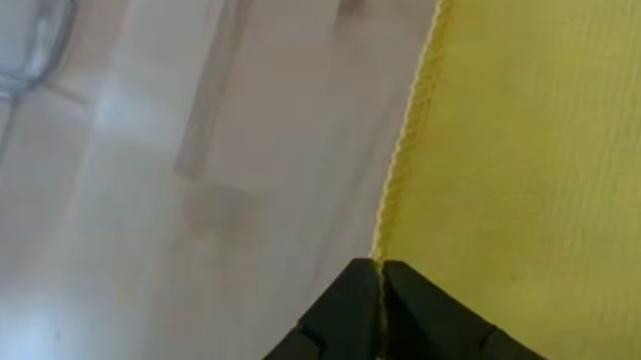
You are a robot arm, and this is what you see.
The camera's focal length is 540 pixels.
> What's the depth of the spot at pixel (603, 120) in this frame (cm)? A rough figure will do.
13 centimeters
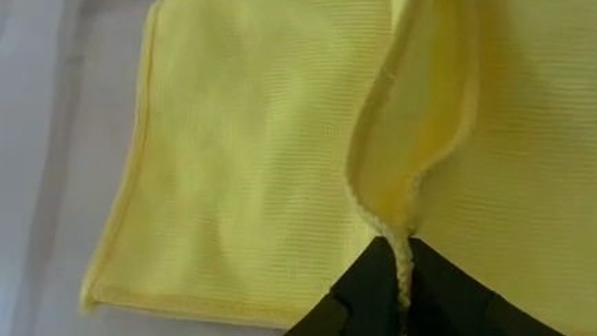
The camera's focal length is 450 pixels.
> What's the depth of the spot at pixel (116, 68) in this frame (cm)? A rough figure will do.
23 centimeters
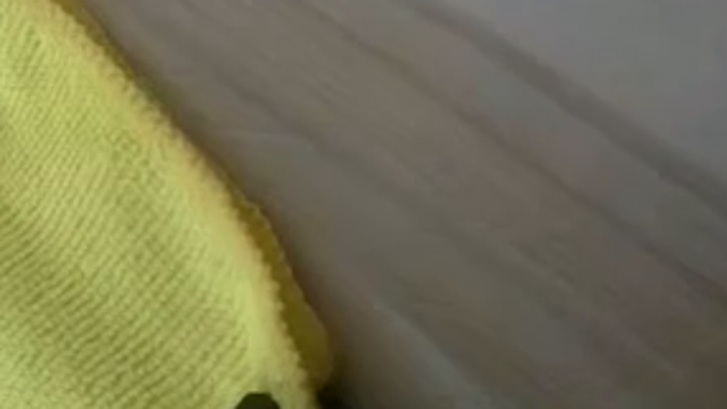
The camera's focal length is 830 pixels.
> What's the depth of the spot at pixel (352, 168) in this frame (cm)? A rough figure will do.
8 centimeters
